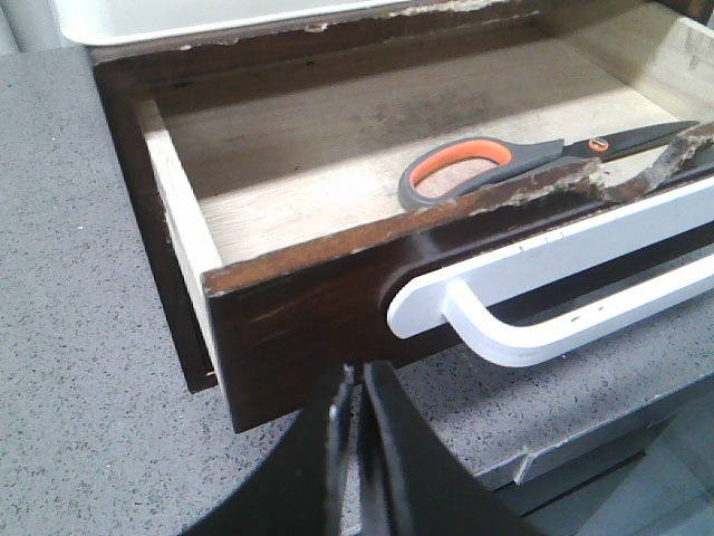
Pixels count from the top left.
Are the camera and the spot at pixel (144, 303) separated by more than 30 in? No.
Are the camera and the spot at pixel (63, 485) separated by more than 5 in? Yes.
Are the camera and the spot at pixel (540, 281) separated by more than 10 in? No.
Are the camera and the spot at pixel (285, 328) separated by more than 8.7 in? No.
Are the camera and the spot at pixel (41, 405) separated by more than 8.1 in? Yes.
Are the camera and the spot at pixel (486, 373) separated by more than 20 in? No.
